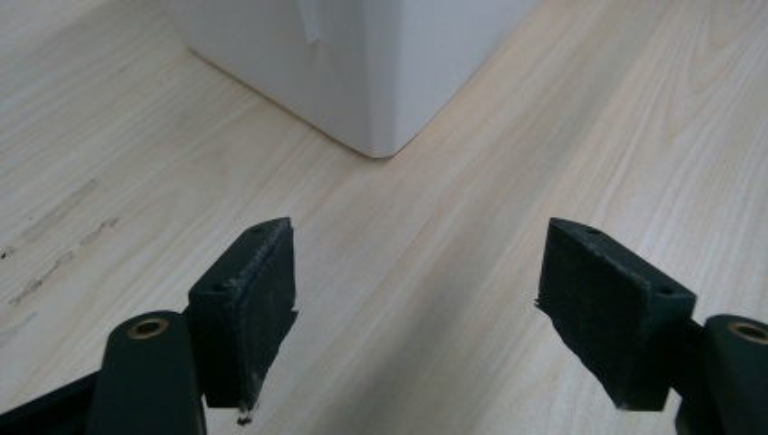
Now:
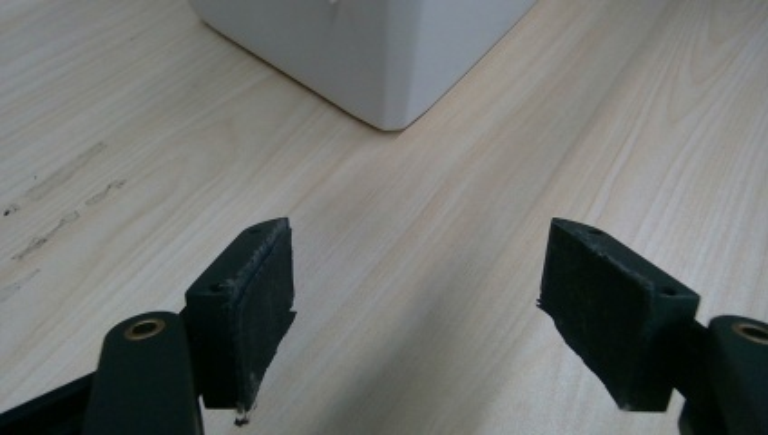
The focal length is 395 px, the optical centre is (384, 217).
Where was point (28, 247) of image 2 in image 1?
[24, 290]
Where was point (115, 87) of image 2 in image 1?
[106, 122]
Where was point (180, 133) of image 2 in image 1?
[171, 167]
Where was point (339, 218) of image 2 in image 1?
[330, 251]
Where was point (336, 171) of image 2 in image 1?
[326, 201]
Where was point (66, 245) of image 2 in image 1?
[61, 287]
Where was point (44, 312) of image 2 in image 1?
[41, 357]
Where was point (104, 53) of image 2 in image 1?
[95, 86]
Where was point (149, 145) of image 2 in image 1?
[141, 181]
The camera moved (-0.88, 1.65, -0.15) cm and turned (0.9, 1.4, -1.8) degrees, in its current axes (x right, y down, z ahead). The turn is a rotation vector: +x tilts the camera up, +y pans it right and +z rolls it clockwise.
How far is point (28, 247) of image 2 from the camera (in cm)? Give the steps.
Match in image 1: (24, 290)
Lens distortion: small
Corrected for the turn = (24, 290) rotated by (-0.9, -1.4, 1.8) degrees = (3, 286)
Parallax in y = 286 - 247 = 39 px
Pixels from centre = 286 - 217 = 69 px
Depth = (focal length * move down - pixels from centre * move ahead) / parallax = (395 * 1.65 - 69 * (-0.15)) / 39 = (651.75 - (-10.35)) / 39 = 662.1 / 39 = 17.0 cm
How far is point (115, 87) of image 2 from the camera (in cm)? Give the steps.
Match in image 1: (106, 122)
Lens distortion: small
Corrected for the turn = (106, 122) rotated by (-0.9, -1.4, 1.8) degrees = (96, 118)
Parallax in y = 118 - 87 = 31 px
Pixels from centre = 118 - 217 = -99 px
Depth = (focal length * move down - pixels from centre * move ahead) / parallax = (395 * 1.65 - (-99) * (-0.15)) / 31 = (651.75 - 14.85) / 31 = 636.9 / 31 = 20.5 cm
